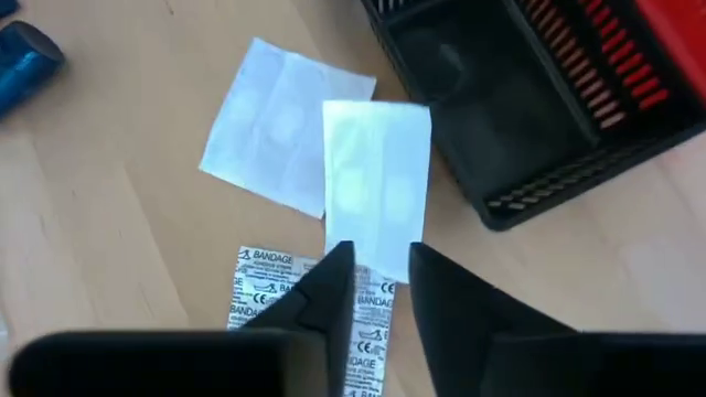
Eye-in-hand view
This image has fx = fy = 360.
(1) What's the spacing between the jaw tips and the flat white paper packet located at 375,181?
[A] 9.6 centimeters
[B] 6.7 centimeters
Solution: [B] 6.7 centimeters
(2) left or right of the jaws: the black square bin located at 498,99
[A] left
[B] right
Solution: [B] right
(3) How much up-down offset separates the black square bin located at 498,99 from the TCP's approach line in the tool frame?
[A] 3.5 centimeters up
[B] 3.5 centimeters down
Solution: [A] 3.5 centimeters up
(4) Tell me the distance from the viewpoint to the black square bin located at 498,99.
[A] 41.3 centimeters
[B] 21.2 centimeters
Solution: [B] 21.2 centimeters
